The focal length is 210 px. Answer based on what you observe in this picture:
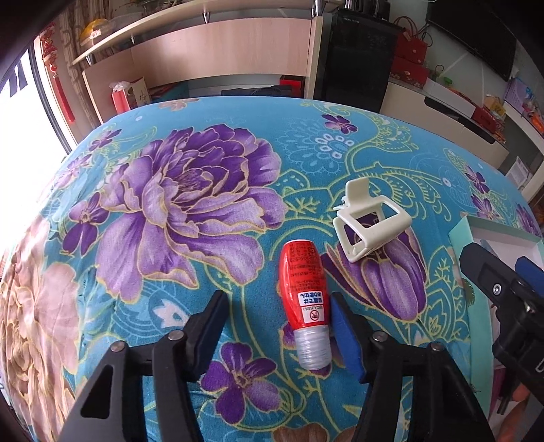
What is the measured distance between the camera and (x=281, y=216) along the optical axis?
0.154 meters

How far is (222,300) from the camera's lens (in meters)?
0.108

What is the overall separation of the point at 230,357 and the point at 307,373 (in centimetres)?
4.5

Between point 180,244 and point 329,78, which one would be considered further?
point 329,78

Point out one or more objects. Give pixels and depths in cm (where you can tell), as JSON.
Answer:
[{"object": "table", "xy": [204, 272], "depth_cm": 13.1}, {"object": "red bottle", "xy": [306, 299], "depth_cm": 10.7}, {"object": "cream hair clip", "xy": [369, 221]}]

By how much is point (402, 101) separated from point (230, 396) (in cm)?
138.0

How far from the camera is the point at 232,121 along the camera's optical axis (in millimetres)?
226

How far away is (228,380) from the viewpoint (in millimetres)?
96

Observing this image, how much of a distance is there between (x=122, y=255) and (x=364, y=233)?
0.580 feet

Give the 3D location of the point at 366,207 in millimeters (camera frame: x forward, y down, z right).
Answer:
(137, -23, 64)

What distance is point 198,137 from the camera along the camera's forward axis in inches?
8.29

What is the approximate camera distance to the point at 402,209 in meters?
0.132

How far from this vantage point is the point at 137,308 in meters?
0.114

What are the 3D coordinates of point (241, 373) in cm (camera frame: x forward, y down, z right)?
(9.9, 7.5, -1.9)

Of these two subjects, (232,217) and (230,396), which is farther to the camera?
(232,217)

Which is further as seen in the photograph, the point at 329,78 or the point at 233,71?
the point at 233,71

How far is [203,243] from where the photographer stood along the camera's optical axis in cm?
14.3

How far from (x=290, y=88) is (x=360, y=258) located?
49.61 inches
